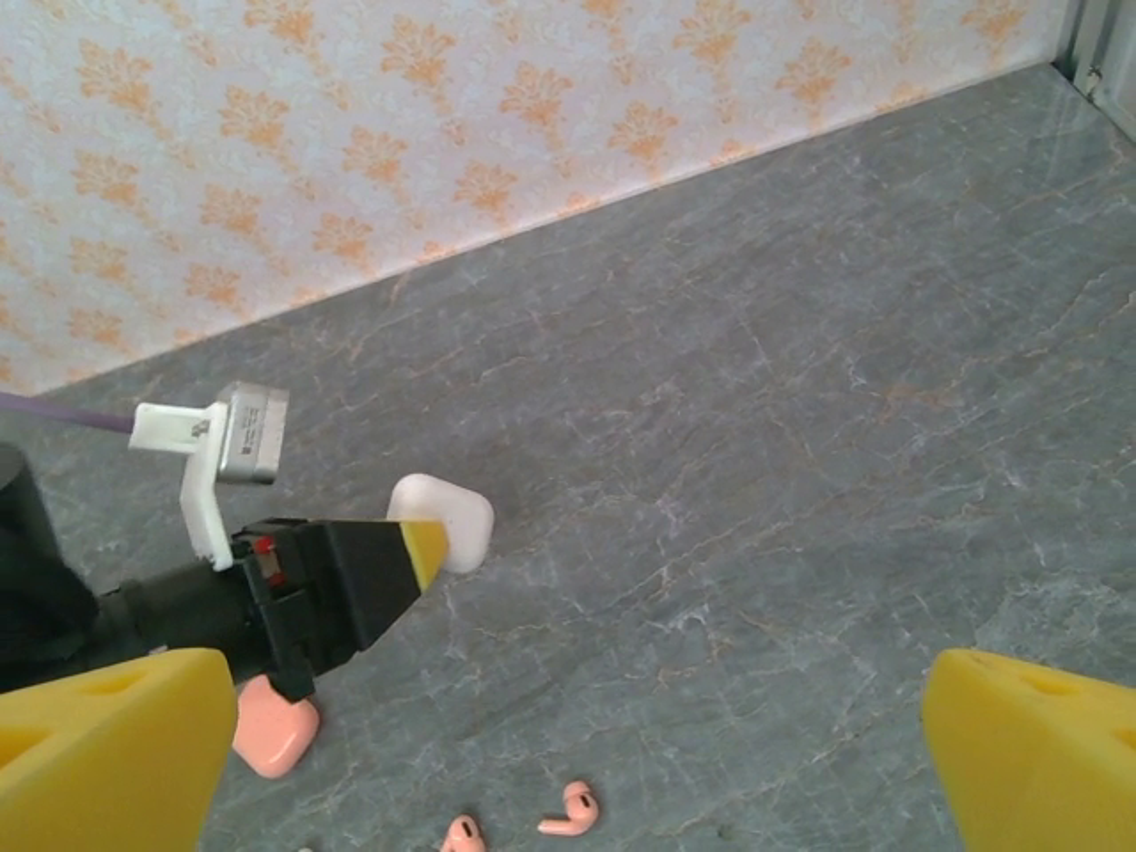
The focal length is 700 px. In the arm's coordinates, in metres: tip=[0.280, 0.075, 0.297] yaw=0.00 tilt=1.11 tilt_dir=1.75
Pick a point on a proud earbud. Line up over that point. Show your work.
Proud earbud: pixel (581, 806)
Where the gripper would land: (786, 843)
Gap right in the picture ≈ -0.094 m
Gap up in the picture ≈ 0.017 m
Picture right, in the arm's axes = (cos(yaw), sin(yaw)) = (cos(0.00), sin(0.00)) = (1.000, 0.000)
Picture up, in the arm's axes = (-sin(yaw), cos(yaw)) = (0.000, 1.000)
Move = gap right · picture right + gap up · picture up = -0.094 · (1.000, 0.000) + 0.017 · (0.000, 1.000) = (-0.094, 0.017) m
New position = tip + move = (0.280, 0.075) + (-0.094, 0.017) = (0.186, 0.092) m
Distance to move = √((-0.094)² + 0.017²) = 0.096 m
Lined up before moving (within 0.02 m)? 0.096 ≥ 0.02, so no
